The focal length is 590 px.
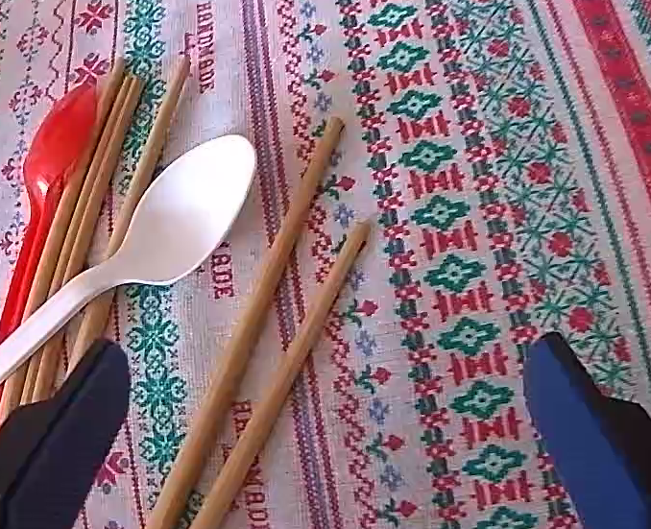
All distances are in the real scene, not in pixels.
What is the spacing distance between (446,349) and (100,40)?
0.567 ft

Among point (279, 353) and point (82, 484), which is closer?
point (82, 484)

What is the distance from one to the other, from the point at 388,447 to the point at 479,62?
11.9cm

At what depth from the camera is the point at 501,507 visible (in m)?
0.15

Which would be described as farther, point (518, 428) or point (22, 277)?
point (22, 277)

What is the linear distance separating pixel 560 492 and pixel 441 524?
0.108 ft

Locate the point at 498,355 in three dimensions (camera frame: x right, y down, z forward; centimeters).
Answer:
(4.7, 2.6, 15.6)

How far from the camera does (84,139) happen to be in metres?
0.19

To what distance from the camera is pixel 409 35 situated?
180mm

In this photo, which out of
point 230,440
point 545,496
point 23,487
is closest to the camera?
point 23,487

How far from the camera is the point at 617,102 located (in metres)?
0.16

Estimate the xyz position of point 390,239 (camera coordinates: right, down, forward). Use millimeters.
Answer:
(19, -7, 169)

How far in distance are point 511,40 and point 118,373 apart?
15.1cm

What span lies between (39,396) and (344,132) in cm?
13.1

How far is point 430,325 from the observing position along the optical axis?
16.1 cm

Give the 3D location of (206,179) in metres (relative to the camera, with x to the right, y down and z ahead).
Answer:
(-0.035, -0.025, 0.173)

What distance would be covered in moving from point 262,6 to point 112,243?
98mm

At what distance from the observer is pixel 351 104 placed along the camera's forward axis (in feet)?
0.59

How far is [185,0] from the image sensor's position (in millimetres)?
205

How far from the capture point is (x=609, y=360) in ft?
0.48

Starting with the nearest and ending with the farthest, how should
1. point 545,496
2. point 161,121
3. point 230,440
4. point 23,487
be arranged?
1. point 23,487
2. point 545,496
3. point 230,440
4. point 161,121

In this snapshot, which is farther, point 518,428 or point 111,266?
point 111,266

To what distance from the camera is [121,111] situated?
0.635ft
